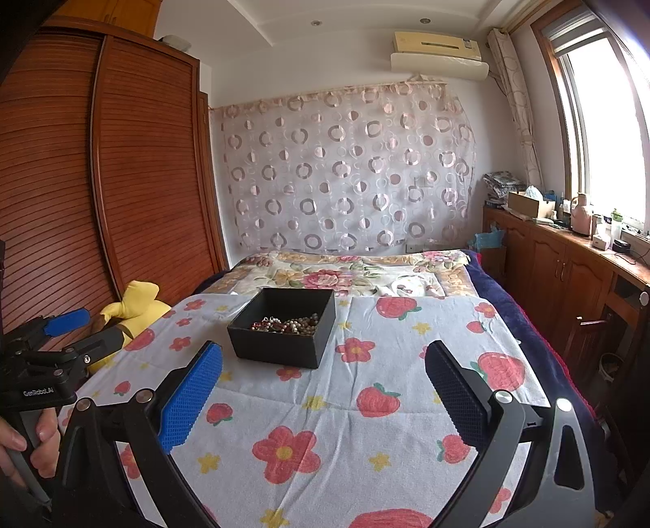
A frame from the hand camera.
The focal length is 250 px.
- From this vantage point, how far off is point x=224, y=133 (cm)? No need to be exact.
= 199
- What is the distance between the camera and point x=495, y=345 (cm)? No need to be exact.
= 29
- What is the distance between the camera and point x=205, y=453 (cm)? No need to be exact.
= 19
- how about point x=457, y=277, is it farther than 80 cm from the camera
Reply YES or NO.
= YES
- At what distance from the camera does point x=238, y=308 appear (cm)? No need to be exact.
= 49
- What's the range from the camera to point x=331, y=191 (cm)? No need to be exact.
= 207
- I'd like the distance from the camera to point x=232, y=262. In cm, please. No need to be exact.
= 248
